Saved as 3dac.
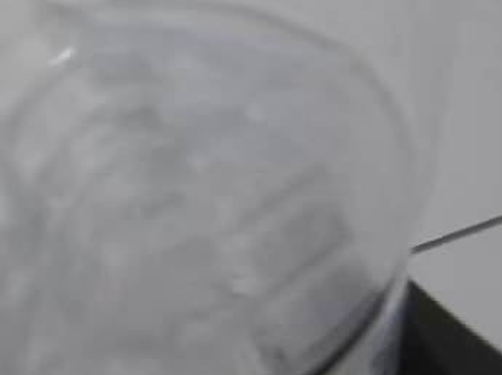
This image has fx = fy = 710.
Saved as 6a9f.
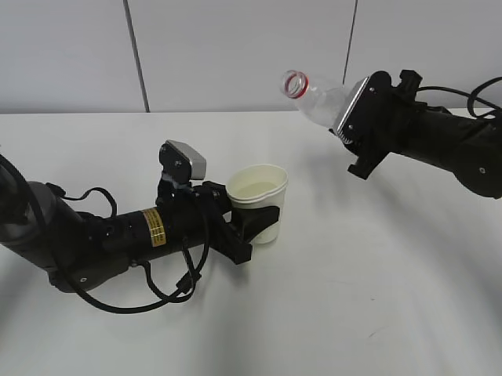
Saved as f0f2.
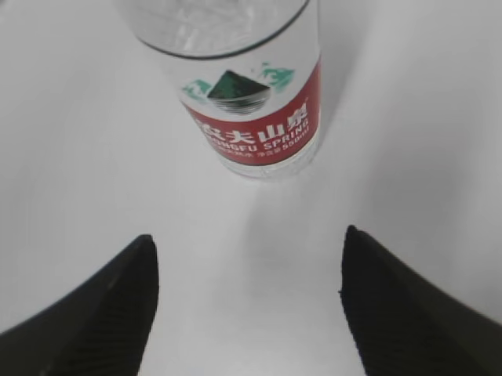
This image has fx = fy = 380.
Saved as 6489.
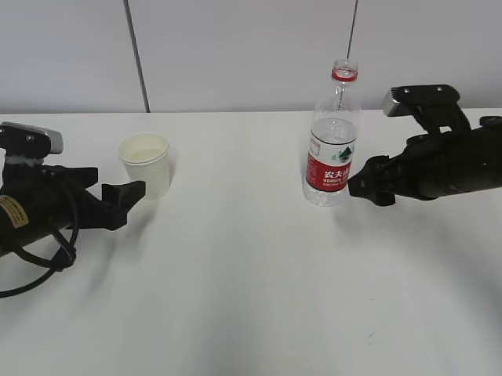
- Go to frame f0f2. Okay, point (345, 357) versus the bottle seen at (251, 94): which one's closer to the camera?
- The bottle seen at (251, 94)
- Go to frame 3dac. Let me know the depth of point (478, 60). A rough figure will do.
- 13 in
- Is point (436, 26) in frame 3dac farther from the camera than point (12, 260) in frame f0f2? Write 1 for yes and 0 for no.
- 1
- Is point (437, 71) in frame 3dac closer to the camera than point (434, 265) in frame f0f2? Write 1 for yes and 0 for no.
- 0
